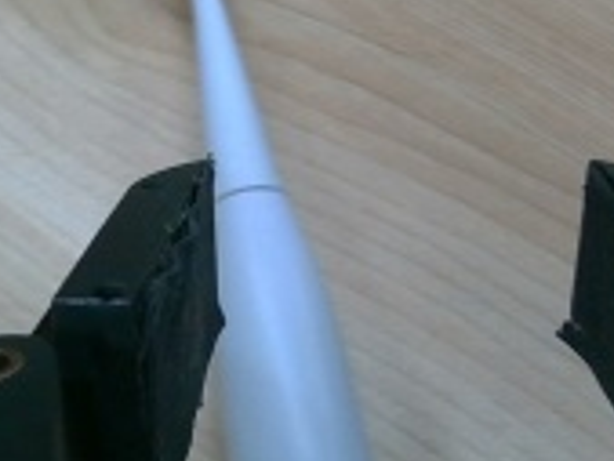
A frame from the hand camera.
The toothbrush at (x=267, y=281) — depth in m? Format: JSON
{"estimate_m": 0.151}
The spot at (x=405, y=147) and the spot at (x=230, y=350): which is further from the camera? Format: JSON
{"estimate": "spot at (x=405, y=147)"}
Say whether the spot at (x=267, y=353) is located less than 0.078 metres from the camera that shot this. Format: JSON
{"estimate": false}
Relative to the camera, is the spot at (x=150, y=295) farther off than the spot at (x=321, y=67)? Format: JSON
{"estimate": false}
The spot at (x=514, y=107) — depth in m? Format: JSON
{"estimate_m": 0.188}
